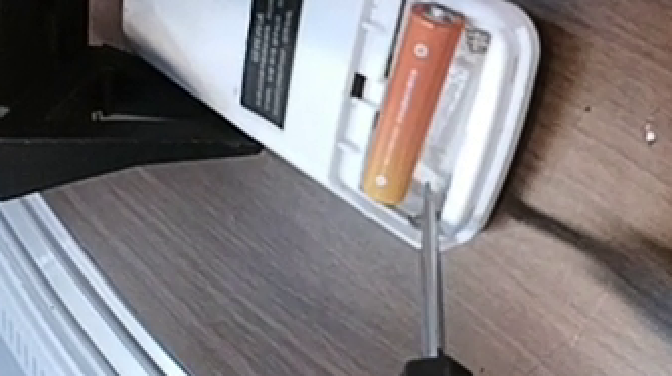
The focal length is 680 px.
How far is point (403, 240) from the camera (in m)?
0.164
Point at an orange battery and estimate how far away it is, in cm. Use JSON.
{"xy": [431, 35], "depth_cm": 12.5}
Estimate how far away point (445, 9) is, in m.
0.126
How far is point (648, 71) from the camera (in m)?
0.124
